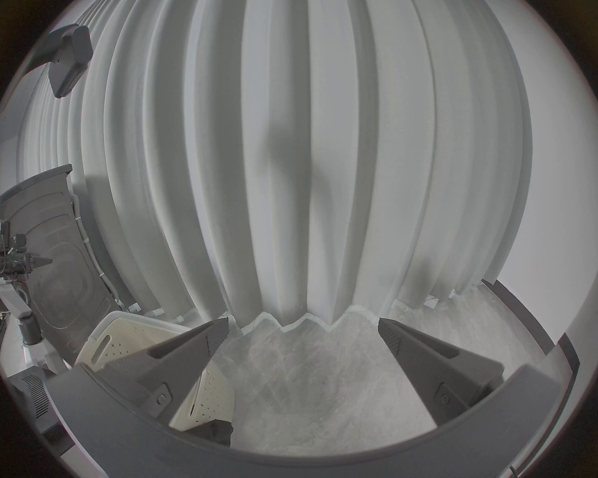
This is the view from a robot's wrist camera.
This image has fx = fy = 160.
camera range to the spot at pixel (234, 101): 35.6 cm
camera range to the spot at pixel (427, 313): 67.9 cm
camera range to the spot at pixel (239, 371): 49.2 cm
